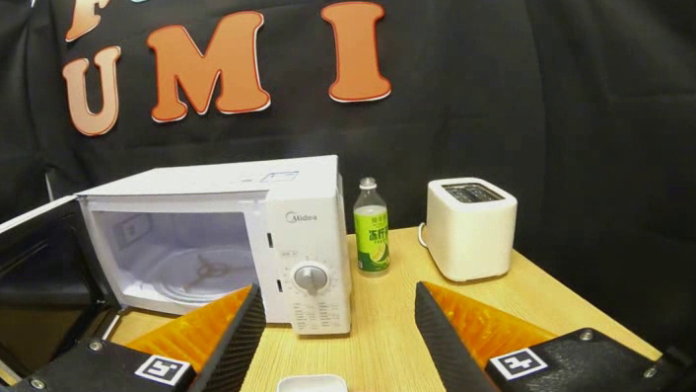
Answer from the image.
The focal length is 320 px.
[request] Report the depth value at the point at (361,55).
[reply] The camera is 0.769 m from the point at (361,55).
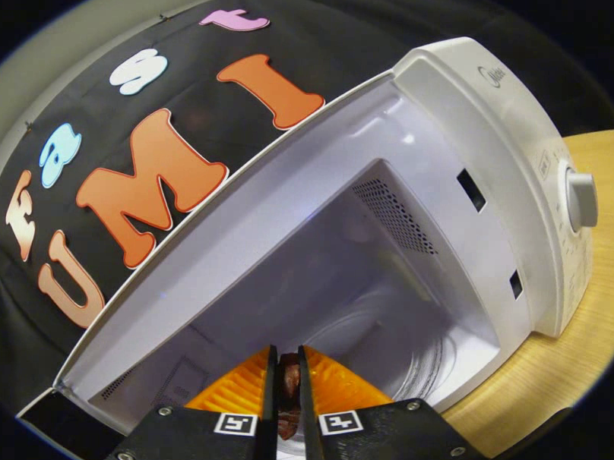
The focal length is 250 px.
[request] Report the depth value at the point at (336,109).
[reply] The camera is 0.090 m from the point at (336,109).
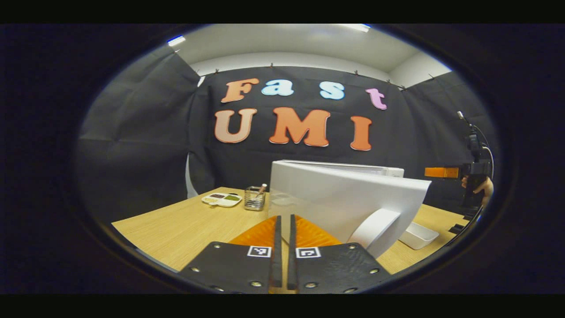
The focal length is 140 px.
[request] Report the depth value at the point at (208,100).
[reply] The camera is 0.971 m from the point at (208,100).
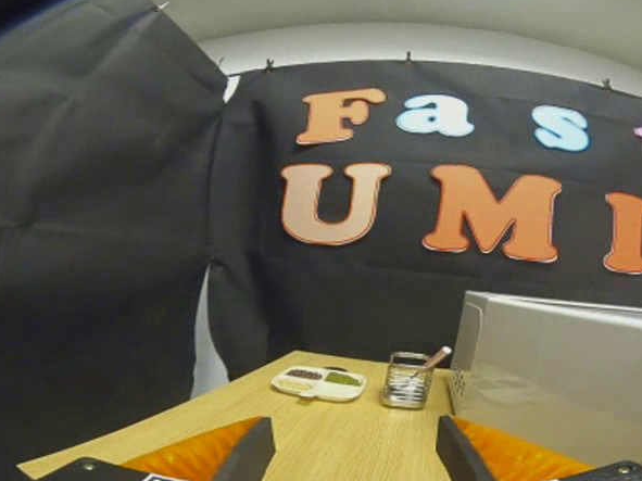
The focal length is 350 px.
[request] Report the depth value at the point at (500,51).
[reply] The camera is 0.983 m from the point at (500,51).
